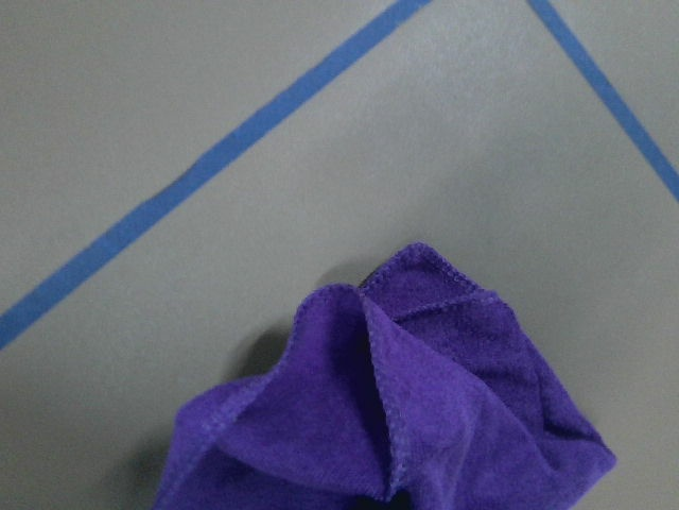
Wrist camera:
(1) What's the distance from my viewpoint to the point at (663, 437)?
Solution: The point at (663, 437) sits about 9.6 in away.
(2) Distance from the point at (328, 324) to the point at (412, 95)?
Solution: Roughly 4.5 in in a straight line.
(3) Estimate how far from the lens the point at (543, 337) is.
Solution: That's 9.2 in.
(4) What distance is the point at (328, 324) from the camera at?
Solution: It's 7.7 in away.
(5) Work out how far the point at (412, 95) is from the camera's viewpoint.
Solution: Close to 9.0 in.
(6) How far away from the viewer does the point at (127, 481) sit?
Solution: 7.6 in, roughly.
